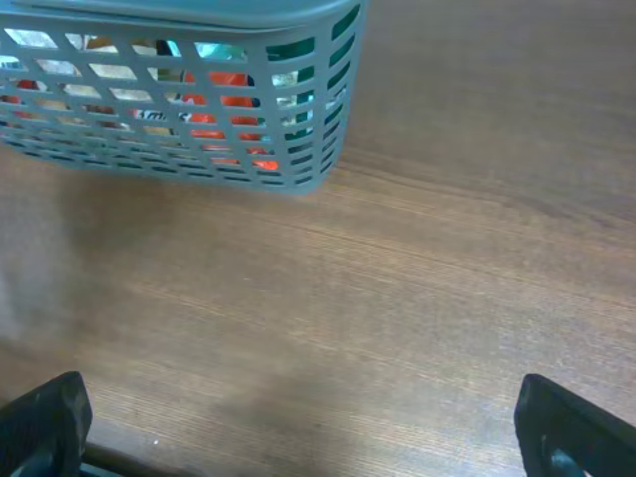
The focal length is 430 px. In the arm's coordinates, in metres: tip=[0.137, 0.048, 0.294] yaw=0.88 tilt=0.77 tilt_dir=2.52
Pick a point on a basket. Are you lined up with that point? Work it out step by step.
Basket: at (184, 90)
Where the gripper would land if it went straight down: (328, 390)
Error right in the picture ≈ -0.080 m
Error up in the picture ≈ 0.171 m
Picture right, in the arm's axes = (cos(yaw), sin(yaw)) = (cos(0.88), sin(0.88)) = (0.637, 0.771)
Picture up, in the arm's axes = (-sin(yaw), cos(yaw)) = (-0.771, 0.637)
Move = error right × picture right + error up × picture up = -0.080 × (0.637, 0.771) + 0.171 × (-0.771, 0.637) = (-0.183, 0.047) m
Target = tip + move = (0.137, 0.048) + (-0.183, 0.047) = (-0.046, 0.095) m
Length of the move = √((-0.183)² + 0.047²) = 0.189 m
Lined up (within 0.02 m)? 0.189 ≥ 0.02, so no
